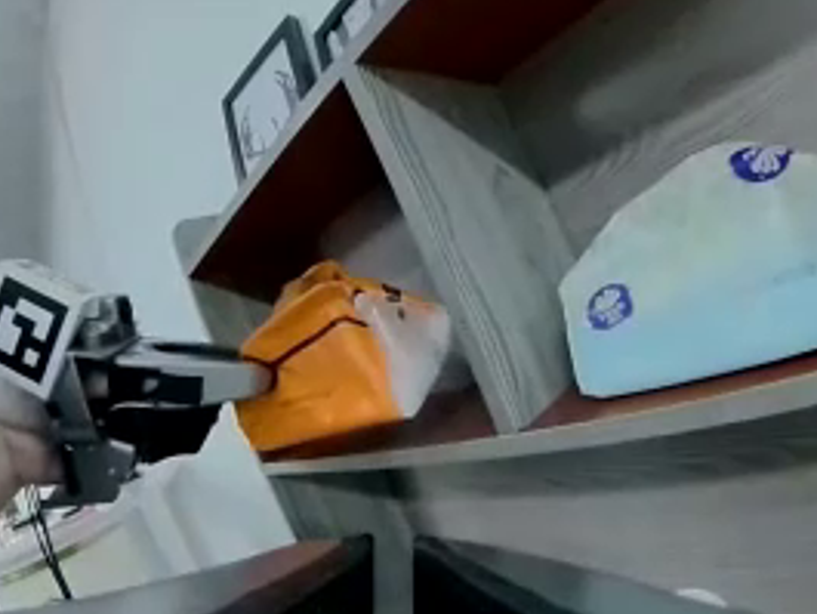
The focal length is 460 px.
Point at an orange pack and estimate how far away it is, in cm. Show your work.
Position in the image: (319, 340)
Edge pixels: (311, 440), (358, 277)
Span in the image = sqrt((358 - 311)^2 + (440 - 277)^2) = 170 px
Physical span ≈ 12.2 cm
Distance from the camera = focal length * physical span / span in the image = 460 * 12.2 / 170 = 33.0 cm
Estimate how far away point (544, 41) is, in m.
0.274
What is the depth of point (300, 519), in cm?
44.8
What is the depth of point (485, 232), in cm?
24.5
